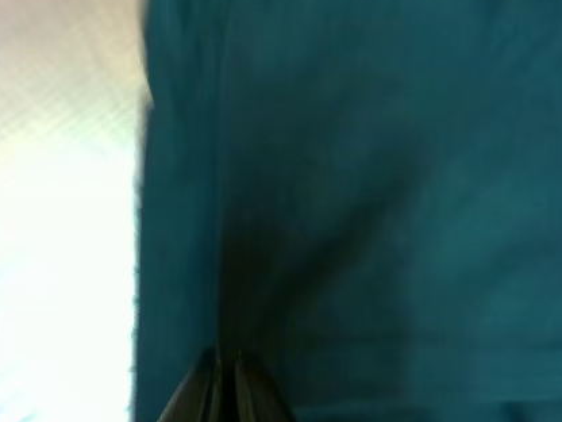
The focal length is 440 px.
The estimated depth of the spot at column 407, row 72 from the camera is 7.9 in.
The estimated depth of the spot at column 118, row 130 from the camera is 6.7 in.
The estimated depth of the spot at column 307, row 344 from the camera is 7.1 in.
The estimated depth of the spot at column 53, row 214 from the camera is 6.4 in.
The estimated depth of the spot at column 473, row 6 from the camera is 8.2 in.
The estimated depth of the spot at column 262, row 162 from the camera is 7.3 in.
